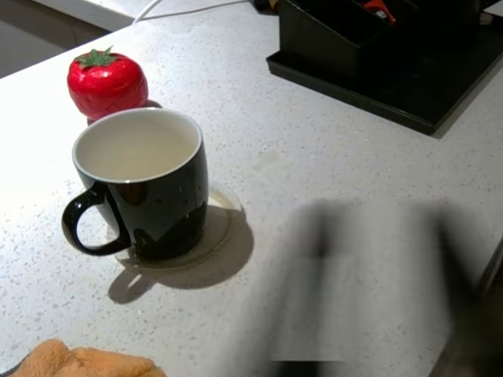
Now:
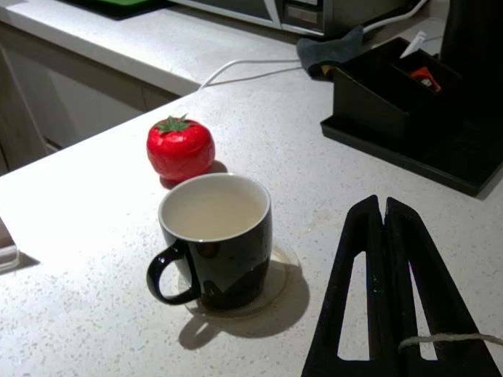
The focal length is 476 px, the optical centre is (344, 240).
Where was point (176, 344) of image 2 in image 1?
[105, 299]
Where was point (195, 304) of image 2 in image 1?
[127, 255]
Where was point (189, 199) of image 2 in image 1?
[108, 136]
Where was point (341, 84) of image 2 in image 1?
[287, 15]
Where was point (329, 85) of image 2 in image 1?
[276, 19]
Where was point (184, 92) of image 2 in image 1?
[115, 27]
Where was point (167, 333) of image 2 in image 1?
[95, 287]
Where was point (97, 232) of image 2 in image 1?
[14, 181]
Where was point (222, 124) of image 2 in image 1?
[158, 61]
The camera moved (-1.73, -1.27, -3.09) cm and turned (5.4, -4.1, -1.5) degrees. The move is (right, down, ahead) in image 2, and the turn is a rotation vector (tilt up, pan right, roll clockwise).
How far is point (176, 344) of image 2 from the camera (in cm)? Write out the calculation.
In image 1: (105, 299)
Lens distortion: small
Without the rotation = (105, 299) rotated by (-5.4, 4.1, 1.5) degrees = (141, 337)
Shift in x = 141 − 176 = -35 px
Pixels from centre = 141 − 344 = -203 px
Depth = (focal length × move right − pixels from centre × move ahead) / shift = (476 × (-1.73) − (-203) × (-3.09)) / (-35) = (-823.48 − 627.27) / (-35) = -1450.75 / (-35) = 41.5 cm
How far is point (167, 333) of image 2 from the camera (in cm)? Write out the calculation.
In image 1: (95, 287)
Lens distortion: small
Without the rotation = (95, 287) rotated by (-5.4, 4.1, 1.5) degrees = (132, 324)
Shift in x = 132 − 167 = -35 px
Pixels from centre = 132 − 344 = -212 px
Depth = (focal length × move right − pixels from centre × move ahead) / shift = (476 × (-1.73) − (-212) × (-3.09)) / (-35) = (-823.48 − 655.08) / (-35) = -1478.56 / (-35) = 42.2 cm
